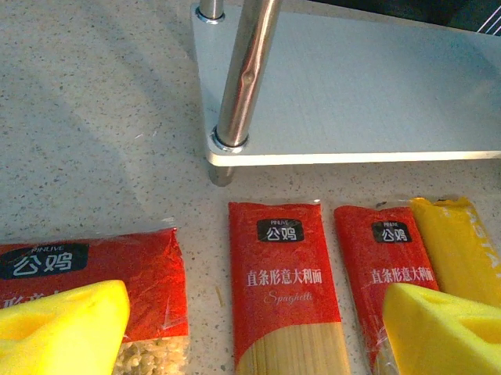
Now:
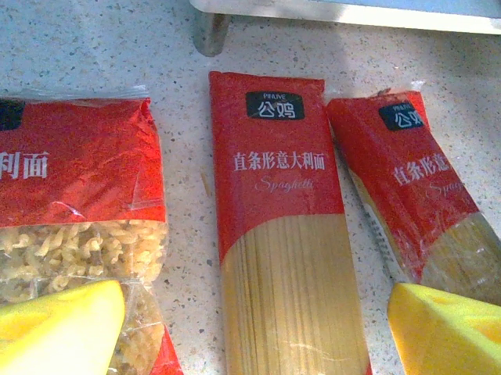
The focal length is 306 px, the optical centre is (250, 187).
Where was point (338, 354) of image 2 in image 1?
out of view
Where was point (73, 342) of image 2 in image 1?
on the gripper
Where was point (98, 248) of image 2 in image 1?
[137, 364]
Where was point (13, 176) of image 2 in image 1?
hidden
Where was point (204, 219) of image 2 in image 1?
[219, 328]
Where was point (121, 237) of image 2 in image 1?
[155, 352]
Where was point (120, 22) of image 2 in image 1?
[154, 164]
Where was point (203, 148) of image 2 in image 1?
[218, 264]
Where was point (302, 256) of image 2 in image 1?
[301, 362]
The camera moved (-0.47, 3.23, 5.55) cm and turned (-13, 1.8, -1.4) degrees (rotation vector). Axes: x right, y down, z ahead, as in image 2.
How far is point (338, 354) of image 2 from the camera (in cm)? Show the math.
Same point in image 1: out of view, so can't triangulate
Depth by eye ≈ 17.2 cm
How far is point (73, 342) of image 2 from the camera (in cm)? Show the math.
Same point in image 1: it moves with the camera, so can't triangulate
Depth by eye ≈ 7.0 cm
